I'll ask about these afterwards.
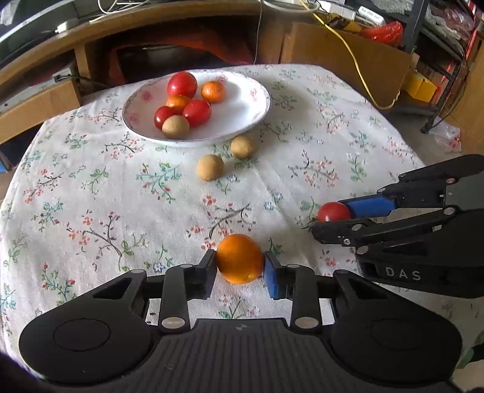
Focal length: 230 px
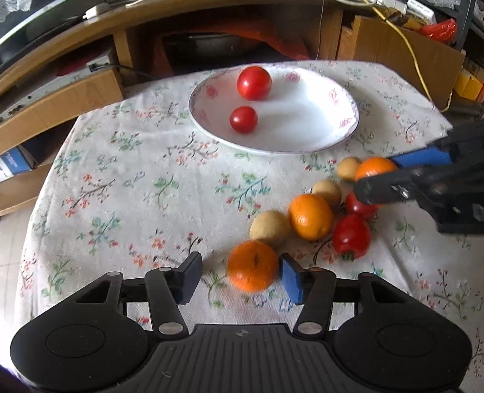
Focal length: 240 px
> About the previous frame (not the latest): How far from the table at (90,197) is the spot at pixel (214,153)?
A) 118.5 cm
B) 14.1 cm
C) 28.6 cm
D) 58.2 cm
B
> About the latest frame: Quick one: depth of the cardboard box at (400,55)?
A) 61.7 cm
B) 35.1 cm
B
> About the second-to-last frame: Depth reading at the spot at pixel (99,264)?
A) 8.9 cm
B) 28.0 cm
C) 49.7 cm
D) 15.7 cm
D
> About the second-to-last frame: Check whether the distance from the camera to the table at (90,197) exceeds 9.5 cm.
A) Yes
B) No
A
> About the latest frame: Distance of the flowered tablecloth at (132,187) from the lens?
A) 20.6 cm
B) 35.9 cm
A
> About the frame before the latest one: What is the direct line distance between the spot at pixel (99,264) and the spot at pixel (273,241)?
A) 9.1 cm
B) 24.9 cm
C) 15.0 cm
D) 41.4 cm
C
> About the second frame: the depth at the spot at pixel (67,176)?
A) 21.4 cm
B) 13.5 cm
A
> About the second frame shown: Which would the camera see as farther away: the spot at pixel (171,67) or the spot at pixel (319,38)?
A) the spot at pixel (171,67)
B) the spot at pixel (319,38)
B
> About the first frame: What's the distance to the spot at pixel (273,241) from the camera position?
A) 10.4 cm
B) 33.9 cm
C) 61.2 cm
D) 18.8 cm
D
